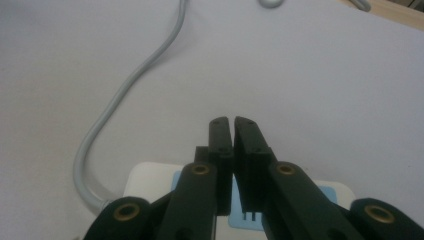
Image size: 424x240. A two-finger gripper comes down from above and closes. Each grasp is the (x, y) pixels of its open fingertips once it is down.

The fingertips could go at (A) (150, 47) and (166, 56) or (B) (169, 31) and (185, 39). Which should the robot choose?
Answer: B

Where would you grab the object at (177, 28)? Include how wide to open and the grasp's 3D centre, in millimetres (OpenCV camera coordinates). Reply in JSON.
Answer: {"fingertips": [[157, 32], [190, 43]], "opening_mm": 47, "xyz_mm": [-47, -102, 269]}

